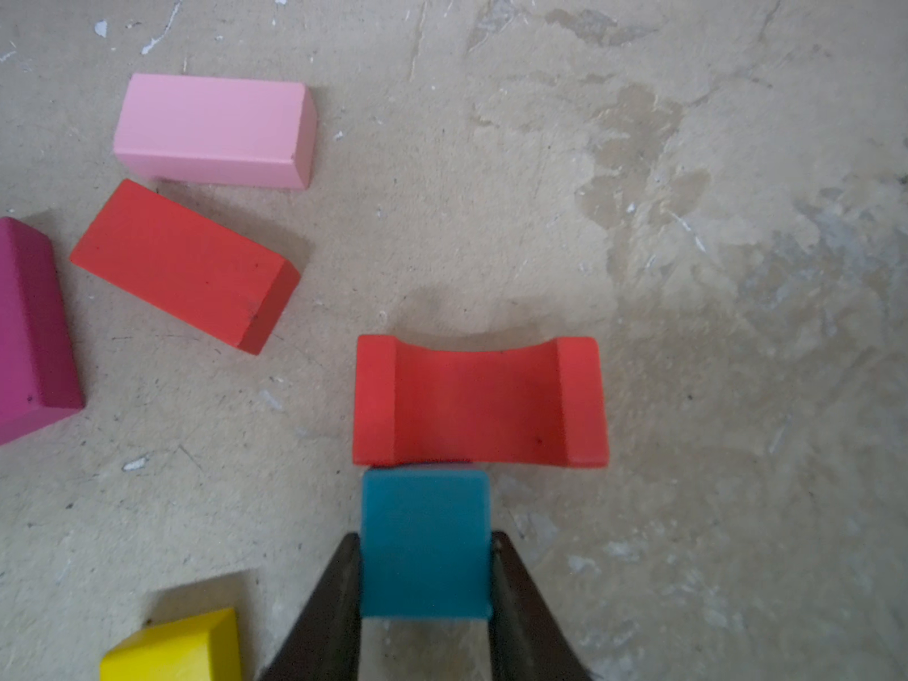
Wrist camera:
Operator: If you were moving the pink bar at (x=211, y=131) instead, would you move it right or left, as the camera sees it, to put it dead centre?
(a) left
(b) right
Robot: b
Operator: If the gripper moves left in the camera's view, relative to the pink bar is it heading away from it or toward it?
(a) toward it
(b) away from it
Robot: a
